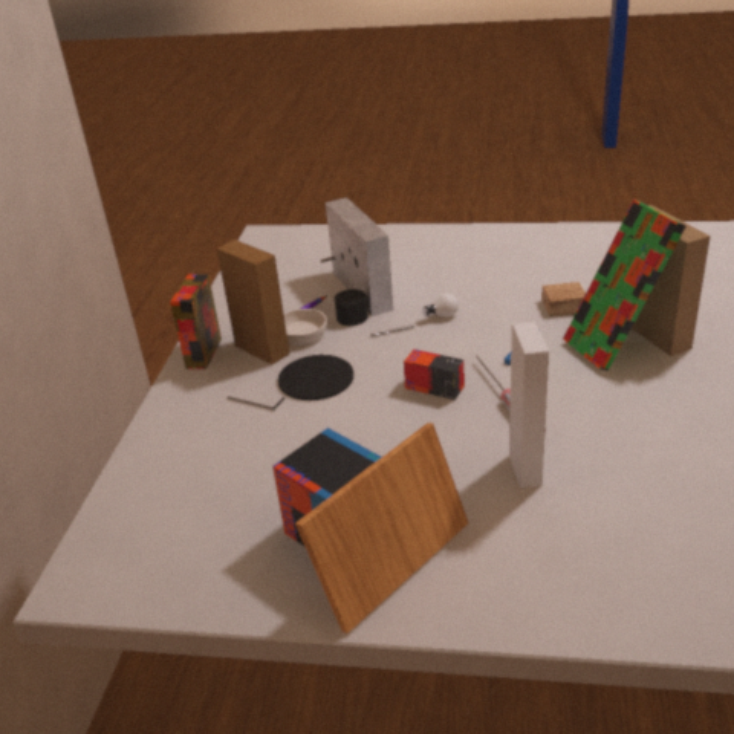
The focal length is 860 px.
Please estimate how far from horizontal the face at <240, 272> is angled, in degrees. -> 90
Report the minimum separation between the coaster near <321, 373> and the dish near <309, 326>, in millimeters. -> 24
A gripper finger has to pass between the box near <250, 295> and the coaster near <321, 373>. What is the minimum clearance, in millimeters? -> 17
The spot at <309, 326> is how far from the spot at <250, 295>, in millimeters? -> 119
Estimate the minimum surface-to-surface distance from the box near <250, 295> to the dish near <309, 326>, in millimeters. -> 9
